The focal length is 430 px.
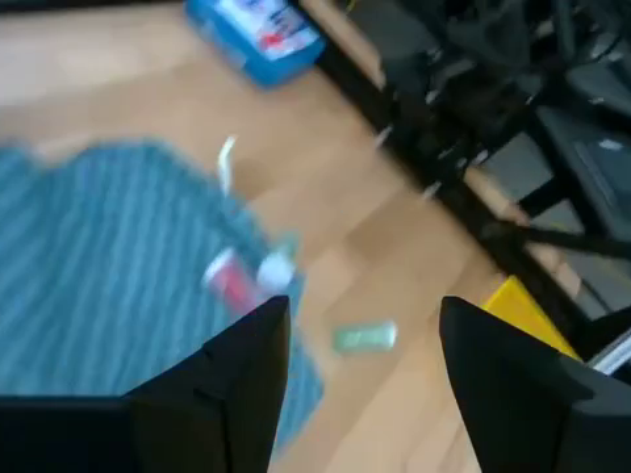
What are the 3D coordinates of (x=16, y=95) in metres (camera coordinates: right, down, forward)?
(-0.274, -0.129, 0.392)

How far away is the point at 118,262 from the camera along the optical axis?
1.082 feet

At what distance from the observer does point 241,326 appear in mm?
85

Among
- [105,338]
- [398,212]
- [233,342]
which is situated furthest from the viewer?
[398,212]

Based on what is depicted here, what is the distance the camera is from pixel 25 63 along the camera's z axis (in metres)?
0.412

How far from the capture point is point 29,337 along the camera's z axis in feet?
0.822

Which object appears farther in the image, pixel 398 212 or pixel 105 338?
pixel 398 212

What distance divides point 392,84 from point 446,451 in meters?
0.390

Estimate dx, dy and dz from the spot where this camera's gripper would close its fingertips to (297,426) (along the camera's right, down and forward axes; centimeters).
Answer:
(-2.6, 12.5, 21.5)

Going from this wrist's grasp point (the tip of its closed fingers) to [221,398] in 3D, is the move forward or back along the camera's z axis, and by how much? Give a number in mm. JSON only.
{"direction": "back", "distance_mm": 51}

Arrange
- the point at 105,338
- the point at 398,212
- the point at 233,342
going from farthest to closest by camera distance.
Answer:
the point at 398,212, the point at 105,338, the point at 233,342

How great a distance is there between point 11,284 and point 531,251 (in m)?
0.678

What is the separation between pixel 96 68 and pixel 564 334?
70.7 cm

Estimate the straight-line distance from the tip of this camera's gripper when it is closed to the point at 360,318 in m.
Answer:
0.372

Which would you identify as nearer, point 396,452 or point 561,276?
point 396,452

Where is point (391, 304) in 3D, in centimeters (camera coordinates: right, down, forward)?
(9.0, 8.1, 50.5)

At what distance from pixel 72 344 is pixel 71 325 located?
0.55 inches

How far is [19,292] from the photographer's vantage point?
253 mm

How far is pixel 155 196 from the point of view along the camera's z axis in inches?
14.43

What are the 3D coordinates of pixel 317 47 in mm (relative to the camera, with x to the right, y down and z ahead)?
(3, -290, 655)

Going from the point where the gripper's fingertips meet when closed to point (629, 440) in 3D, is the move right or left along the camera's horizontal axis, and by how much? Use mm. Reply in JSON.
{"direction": "right", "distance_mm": 24}

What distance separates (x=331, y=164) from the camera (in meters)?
0.572

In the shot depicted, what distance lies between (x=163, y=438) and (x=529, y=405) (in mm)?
56

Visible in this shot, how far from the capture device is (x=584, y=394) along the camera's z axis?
0.060 meters

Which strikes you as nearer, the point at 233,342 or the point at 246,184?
the point at 233,342

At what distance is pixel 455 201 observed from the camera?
644mm

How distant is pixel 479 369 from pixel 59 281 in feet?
0.961
